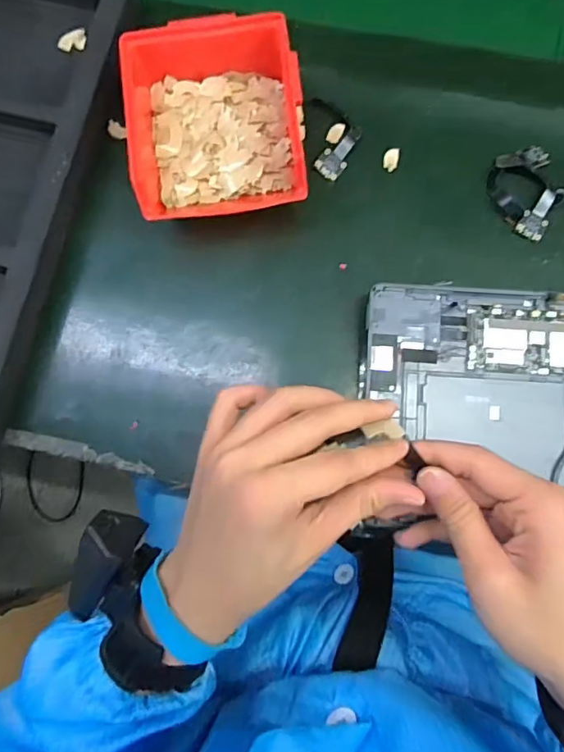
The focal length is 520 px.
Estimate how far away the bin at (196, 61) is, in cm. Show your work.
Edge pixels: (212, 15), (212, 217)
Physical size: about 15.6 cm
Size in pixels = 217 - 15 = 202 px
Distance from the camera = focal length * physical size / size in pixels = 520 * 15.6 / 202 = 40.2 cm
